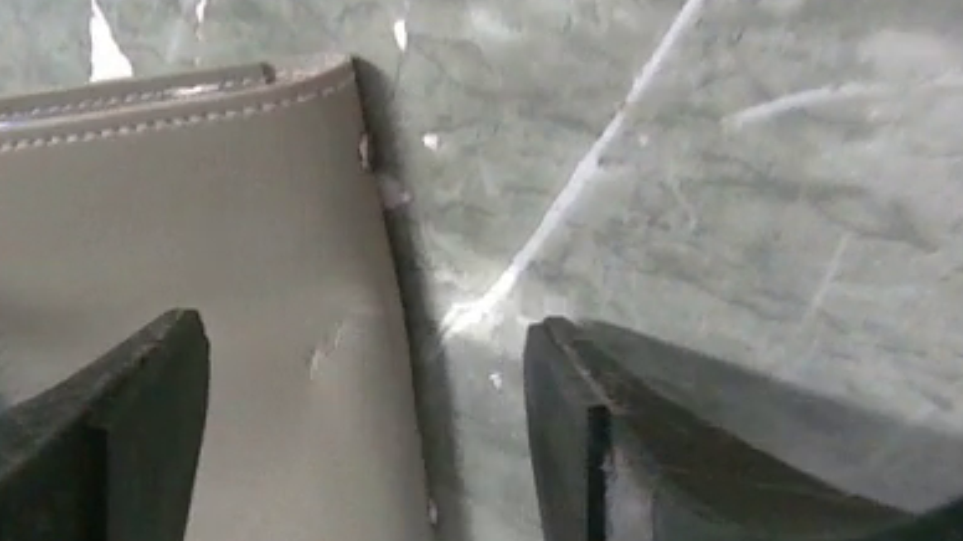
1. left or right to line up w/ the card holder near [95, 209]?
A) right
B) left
B
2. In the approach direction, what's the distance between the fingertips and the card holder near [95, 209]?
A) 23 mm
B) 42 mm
A
